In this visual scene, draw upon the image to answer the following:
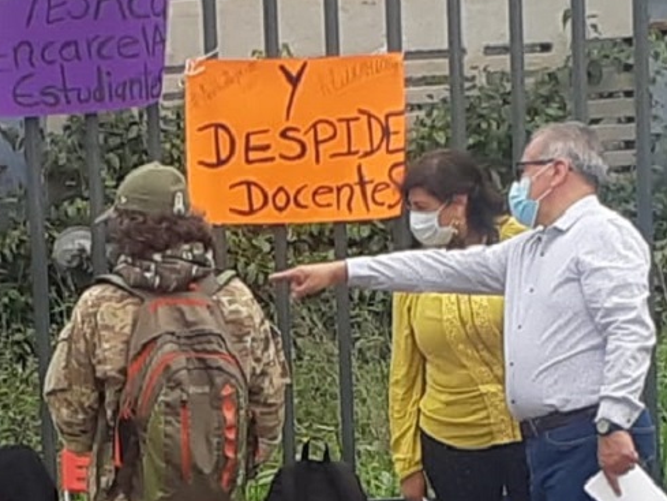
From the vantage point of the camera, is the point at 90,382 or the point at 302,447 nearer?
the point at 90,382

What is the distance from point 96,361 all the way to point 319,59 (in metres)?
1.70

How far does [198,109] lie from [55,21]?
1.75ft

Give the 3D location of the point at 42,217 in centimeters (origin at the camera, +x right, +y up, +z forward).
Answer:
(-94, 10, 681)

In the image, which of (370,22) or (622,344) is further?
(370,22)

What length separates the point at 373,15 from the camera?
10.7 metres

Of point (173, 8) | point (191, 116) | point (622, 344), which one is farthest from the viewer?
point (173, 8)

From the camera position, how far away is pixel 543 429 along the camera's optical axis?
523cm

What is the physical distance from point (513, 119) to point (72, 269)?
2.82 meters

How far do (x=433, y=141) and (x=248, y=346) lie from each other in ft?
14.6

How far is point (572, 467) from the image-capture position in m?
5.16

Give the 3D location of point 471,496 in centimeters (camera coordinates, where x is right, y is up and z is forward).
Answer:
(38, -68, 567)

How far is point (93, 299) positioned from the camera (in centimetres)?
522

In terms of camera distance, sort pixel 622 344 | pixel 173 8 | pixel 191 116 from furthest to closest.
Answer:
pixel 173 8 → pixel 191 116 → pixel 622 344

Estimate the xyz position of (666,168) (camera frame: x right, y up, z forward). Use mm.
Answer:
(1613, 400, 9929)

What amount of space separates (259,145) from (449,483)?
1.41 metres

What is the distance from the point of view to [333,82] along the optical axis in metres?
6.55

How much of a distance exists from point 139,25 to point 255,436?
5.94 feet

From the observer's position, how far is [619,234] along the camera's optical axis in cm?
522

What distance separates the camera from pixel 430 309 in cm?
575

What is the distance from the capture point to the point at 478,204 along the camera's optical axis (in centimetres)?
570

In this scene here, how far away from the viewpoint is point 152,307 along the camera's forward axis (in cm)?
518

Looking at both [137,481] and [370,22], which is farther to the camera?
[370,22]
